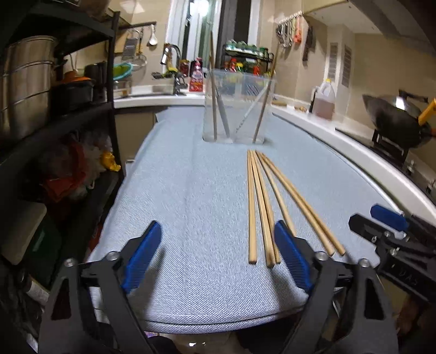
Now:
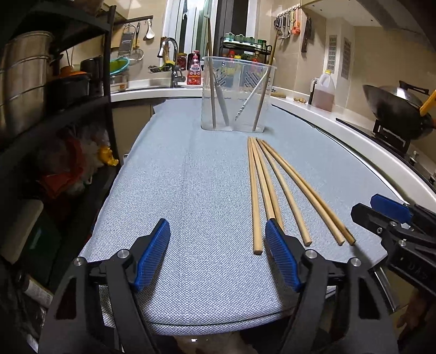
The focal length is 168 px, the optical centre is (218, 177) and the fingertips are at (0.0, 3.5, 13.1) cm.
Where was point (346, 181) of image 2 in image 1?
[341, 194]
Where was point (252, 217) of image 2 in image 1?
[248, 229]
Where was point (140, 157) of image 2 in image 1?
[144, 166]
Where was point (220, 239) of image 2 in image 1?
[219, 250]
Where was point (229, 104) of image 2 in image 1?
[230, 115]
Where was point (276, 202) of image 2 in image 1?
[272, 216]
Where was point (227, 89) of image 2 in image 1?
[229, 97]
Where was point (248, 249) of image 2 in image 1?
[243, 259]
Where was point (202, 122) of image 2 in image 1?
[204, 133]
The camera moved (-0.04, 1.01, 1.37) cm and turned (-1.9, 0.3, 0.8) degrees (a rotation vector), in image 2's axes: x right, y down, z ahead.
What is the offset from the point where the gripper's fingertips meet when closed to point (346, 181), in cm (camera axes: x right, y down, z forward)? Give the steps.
In image 1: (341, 194)
Lens distortion: too large to triangulate
Estimated depth ≈ 21.1 cm
Right of the camera ≈ 20.4 cm
Down from the camera ≈ 0.7 cm
Offset = (right, down, depth) - fingertips = (20.4, 0.7, 21.1) - (0.0, 3.5, 13.1) = (20.4, -2.8, 8.0) cm
Would closing now pinch that exact spot? no
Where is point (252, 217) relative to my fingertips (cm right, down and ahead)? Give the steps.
In image 1: (248, 229)
Lens distortion: small
Corrected for the turn = (248, 229) rotated by (1.9, -0.3, -0.8) degrees = (247, 222)
Disparity in x = 247 - 252 = -5 px, too small to triangulate
Estimated depth ≈ 14.4 cm
Right of the camera = (x - centre x) * depth / focal length = (252 - 218) * 14.4 / 168 = 2.9 cm
Down from the camera = (y - centre y) * depth / focal length = (217 - 177) * 14.4 / 168 = 3.4 cm
Offset = (right, down, depth) - fingertips = (2.9, 3.4, 14.4) - (0.0, 3.5, 13.1) = (2.9, -0.1, 1.3) cm
Would closing now pinch that exact spot? maybe
